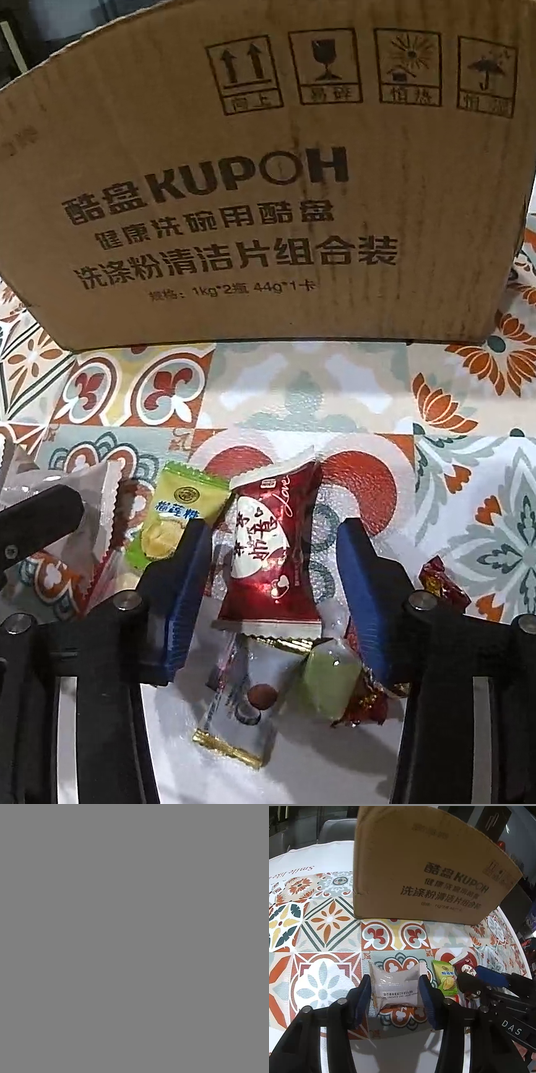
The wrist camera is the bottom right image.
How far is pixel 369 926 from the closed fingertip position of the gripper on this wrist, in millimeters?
75

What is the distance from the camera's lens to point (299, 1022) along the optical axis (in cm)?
4.4

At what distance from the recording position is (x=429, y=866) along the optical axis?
10.7 cm

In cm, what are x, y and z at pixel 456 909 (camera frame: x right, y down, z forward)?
(8.0, -4.5, 17.2)

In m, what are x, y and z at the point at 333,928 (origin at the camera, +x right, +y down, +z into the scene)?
(-0.087, -0.015, 0.144)

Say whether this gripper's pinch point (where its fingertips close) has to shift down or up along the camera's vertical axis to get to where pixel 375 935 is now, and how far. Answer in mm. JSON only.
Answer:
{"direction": "up", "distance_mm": 47}

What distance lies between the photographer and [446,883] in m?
0.127

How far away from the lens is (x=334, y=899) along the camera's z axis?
0.564 ft

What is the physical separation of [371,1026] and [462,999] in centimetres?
11.4

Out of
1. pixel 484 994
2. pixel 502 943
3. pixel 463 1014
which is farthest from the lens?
pixel 502 943

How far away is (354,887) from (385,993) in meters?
0.108

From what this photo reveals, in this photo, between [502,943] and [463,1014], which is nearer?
[463,1014]

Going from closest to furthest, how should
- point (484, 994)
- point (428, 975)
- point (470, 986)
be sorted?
point (484, 994), point (470, 986), point (428, 975)

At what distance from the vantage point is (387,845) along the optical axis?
0.082 metres

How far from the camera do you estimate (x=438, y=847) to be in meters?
0.088

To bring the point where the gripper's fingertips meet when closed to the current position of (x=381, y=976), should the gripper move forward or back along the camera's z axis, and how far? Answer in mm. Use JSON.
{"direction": "back", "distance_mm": 23}

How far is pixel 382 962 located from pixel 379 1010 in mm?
53

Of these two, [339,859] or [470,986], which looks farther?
[339,859]

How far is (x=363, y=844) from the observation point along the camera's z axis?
7.7 cm

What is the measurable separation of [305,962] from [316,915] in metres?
0.072

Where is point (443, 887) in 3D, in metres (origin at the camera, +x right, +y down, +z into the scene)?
(0.047, -0.061, 0.132)

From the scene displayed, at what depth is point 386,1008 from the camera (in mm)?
113

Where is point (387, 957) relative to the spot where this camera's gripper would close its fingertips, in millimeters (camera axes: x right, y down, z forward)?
(-10, -20, 16)

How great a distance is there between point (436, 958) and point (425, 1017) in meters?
0.078

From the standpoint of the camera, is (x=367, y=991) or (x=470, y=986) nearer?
(x=367, y=991)

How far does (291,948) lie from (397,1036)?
16.1 cm

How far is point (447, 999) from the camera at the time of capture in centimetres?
7.6
